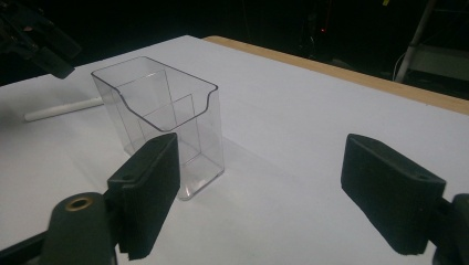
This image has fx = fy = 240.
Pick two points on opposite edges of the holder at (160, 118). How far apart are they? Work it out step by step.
Physical span ≈ 16.1 cm
Opposite edges: (143, 57), (202, 188)
Span in the image = √((202 − 143)² + (188 − 57)²) = 144 px
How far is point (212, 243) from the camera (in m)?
0.20
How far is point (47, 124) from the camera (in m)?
0.35
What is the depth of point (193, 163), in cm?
21.8
